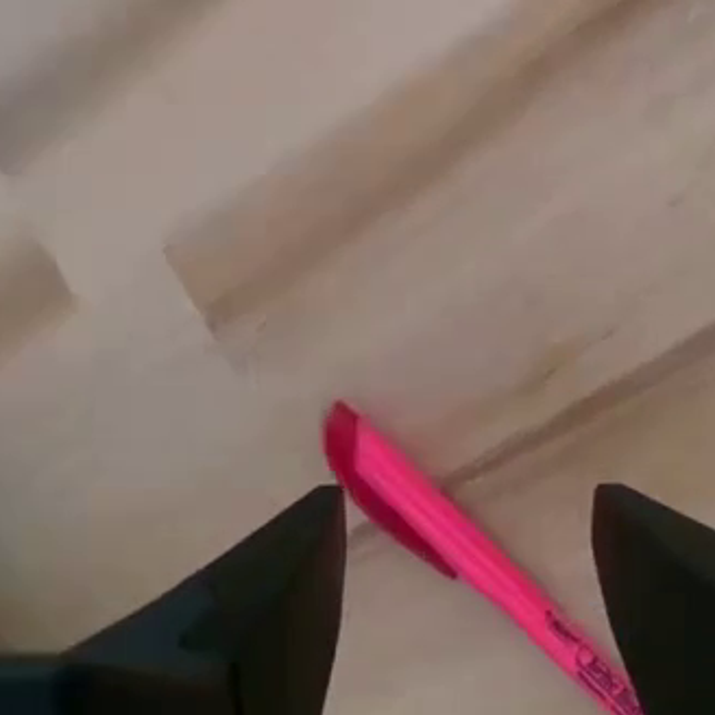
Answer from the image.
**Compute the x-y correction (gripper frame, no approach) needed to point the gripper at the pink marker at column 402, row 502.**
left 13 millimetres, down 31 millimetres

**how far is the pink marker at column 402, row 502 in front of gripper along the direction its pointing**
65 millimetres

